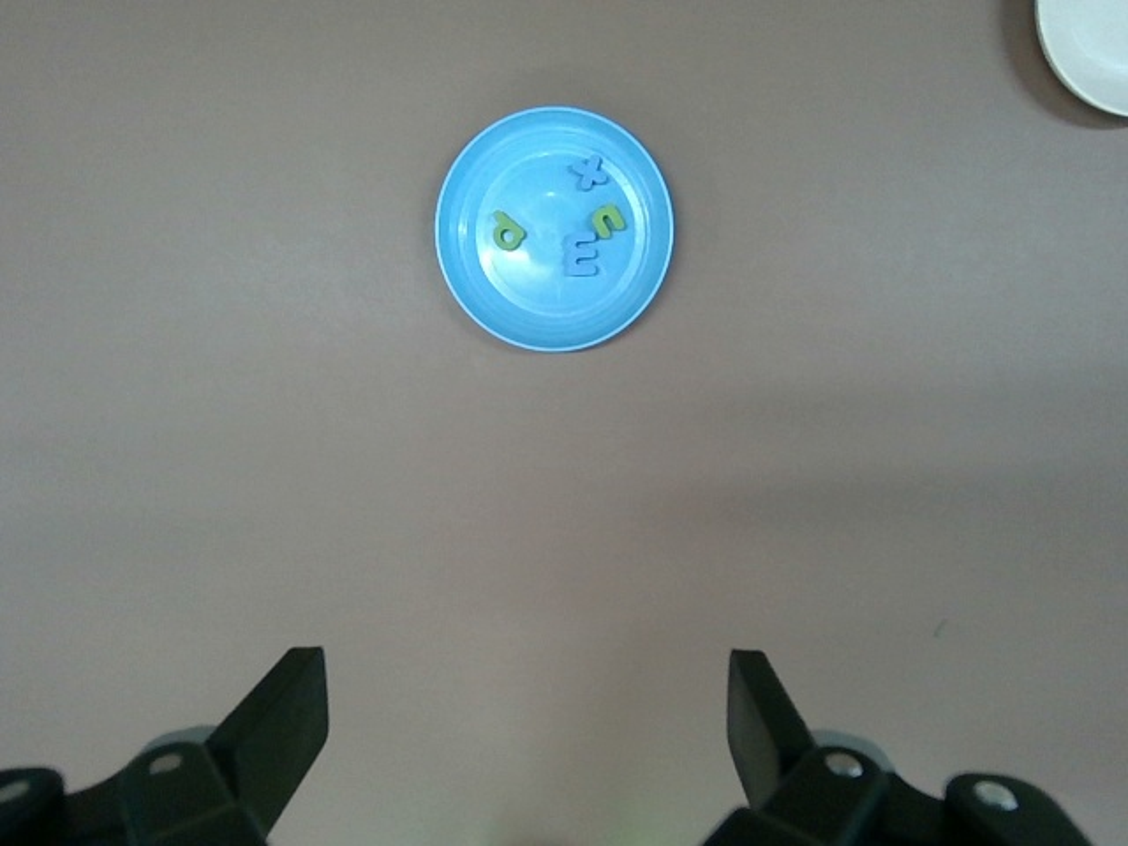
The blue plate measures 0.198 m across.
